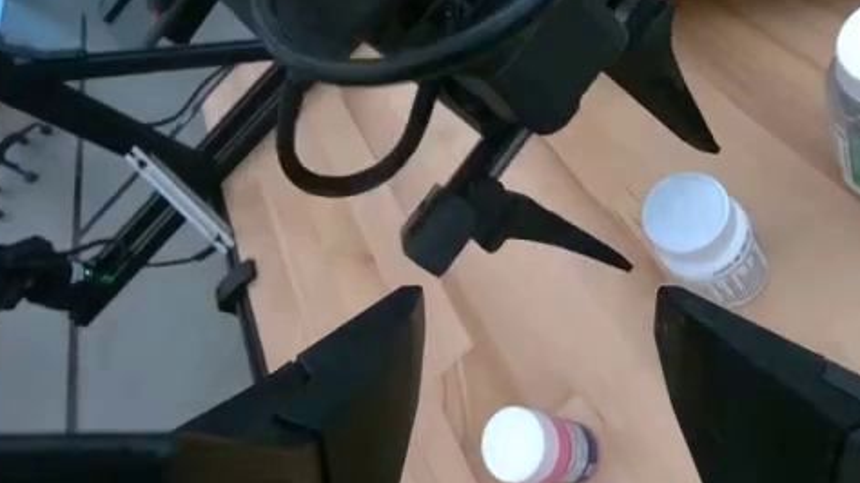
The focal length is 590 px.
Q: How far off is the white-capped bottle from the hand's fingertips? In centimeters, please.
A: 19.5 centimeters
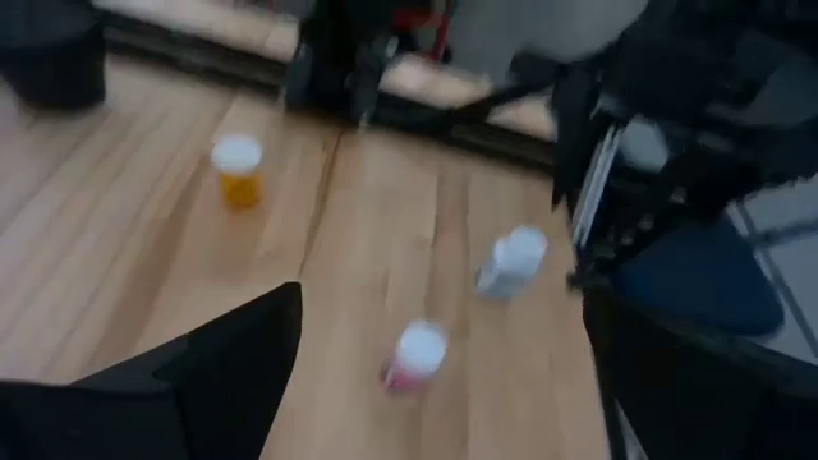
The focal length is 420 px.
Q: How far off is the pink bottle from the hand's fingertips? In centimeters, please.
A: 22.9 centimeters
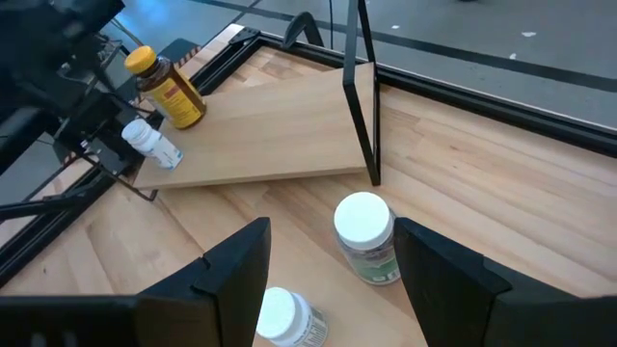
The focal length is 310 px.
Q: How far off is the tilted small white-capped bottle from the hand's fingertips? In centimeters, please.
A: 43.9 centimeters
